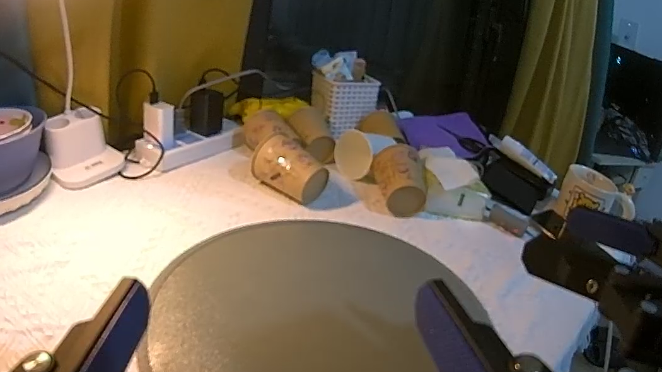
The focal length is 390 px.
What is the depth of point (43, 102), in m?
0.463
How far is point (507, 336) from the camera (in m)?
0.297
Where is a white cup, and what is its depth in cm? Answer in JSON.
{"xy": [584, 186], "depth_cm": 44.6}
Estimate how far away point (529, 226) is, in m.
0.473
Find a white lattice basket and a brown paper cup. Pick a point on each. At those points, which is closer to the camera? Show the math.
White lattice basket: at (346, 101), depth ≈ 64.6 cm
Brown paper cup: at (399, 172), depth ≈ 47.1 cm
Compare the depths: 47.1 < 64.6
Answer: brown paper cup
